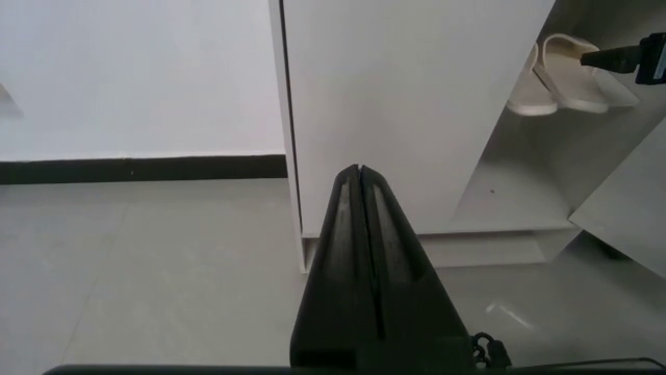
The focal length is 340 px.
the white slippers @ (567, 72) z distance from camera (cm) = 45.7
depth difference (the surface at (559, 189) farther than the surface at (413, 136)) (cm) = 19.0
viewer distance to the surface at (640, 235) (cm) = 49.6
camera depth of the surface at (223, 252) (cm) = 66.7
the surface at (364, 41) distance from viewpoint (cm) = 30.7
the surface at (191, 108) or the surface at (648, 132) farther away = surface at (191, 108)
